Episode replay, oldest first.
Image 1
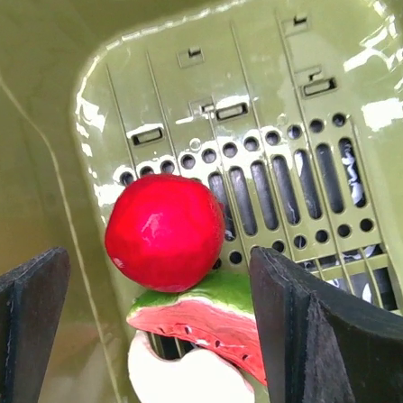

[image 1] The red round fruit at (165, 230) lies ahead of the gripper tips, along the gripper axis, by 4.9 centimeters.
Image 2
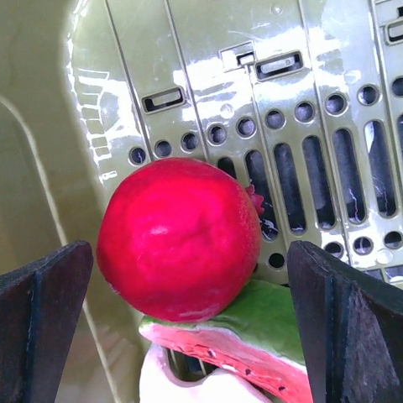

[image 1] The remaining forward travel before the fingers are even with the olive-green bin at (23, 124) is 10.2 centimeters.
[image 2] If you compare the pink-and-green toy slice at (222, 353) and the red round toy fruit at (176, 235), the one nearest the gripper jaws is the red round toy fruit.
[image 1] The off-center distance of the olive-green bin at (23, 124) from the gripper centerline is 8.1 centimeters to the left.
